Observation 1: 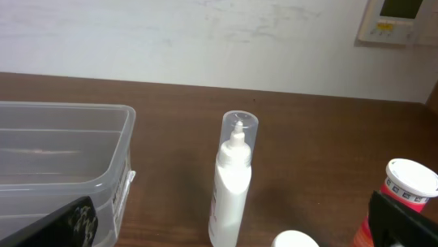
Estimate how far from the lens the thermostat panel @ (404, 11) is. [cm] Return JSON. {"answer_cm": 51.8}
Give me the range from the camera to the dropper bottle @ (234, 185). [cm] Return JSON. {"answer_cm": 21.9}
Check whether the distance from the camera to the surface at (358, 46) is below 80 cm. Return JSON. {"answer": true}
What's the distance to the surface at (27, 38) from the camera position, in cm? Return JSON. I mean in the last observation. {"answer_cm": 55.3}
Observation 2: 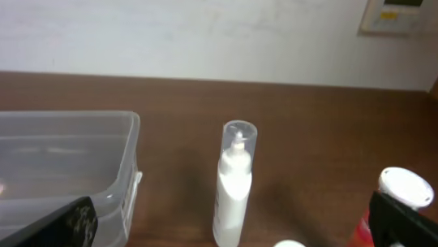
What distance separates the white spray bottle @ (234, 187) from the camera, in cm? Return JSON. {"answer_cm": 23.1}
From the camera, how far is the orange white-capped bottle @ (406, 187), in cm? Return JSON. {"answer_cm": 18.8}
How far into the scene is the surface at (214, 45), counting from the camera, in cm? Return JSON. {"answer_cm": 58.2}
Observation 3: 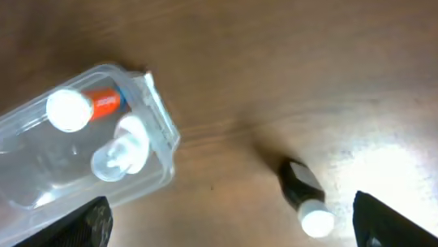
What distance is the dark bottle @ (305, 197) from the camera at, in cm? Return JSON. {"answer_cm": 27.9}
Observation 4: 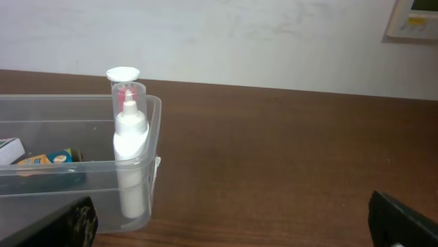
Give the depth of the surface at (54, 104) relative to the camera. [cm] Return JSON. {"answer_cm": 30.3}
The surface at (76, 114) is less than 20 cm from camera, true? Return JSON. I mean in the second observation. {"answer": false}
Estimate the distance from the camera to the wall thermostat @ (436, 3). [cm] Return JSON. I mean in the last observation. {"answer_cm": 48.5}
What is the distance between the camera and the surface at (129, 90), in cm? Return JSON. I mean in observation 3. {"answer_cm": 24.8}
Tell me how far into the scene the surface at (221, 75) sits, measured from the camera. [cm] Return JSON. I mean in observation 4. {"answer_cm": 61.6}
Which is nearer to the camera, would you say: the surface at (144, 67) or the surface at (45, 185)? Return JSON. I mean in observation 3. {"answer": "surface at (144, 67)"}
